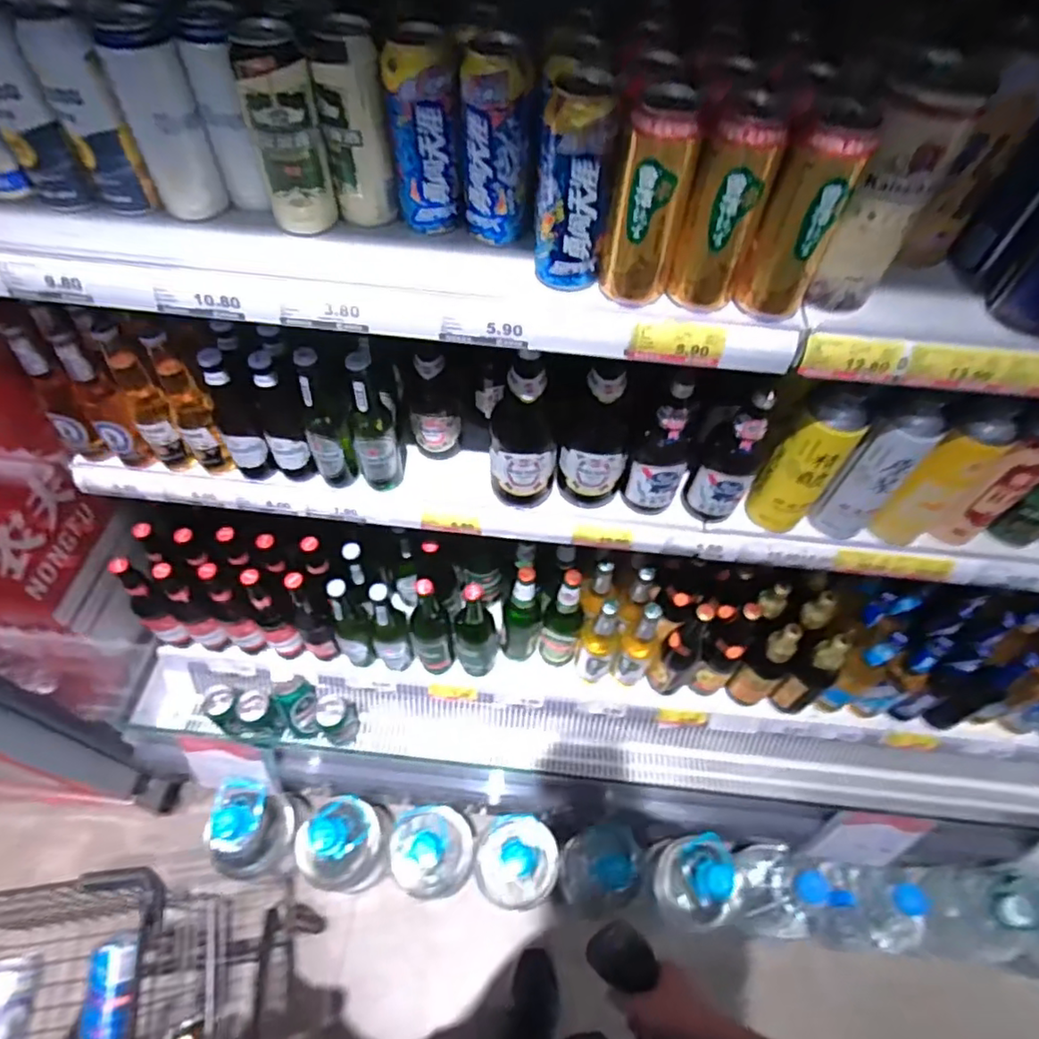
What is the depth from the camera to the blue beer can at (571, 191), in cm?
53.5
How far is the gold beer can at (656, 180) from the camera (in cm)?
52.0
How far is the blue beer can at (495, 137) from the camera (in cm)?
56.4
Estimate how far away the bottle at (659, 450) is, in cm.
78.6
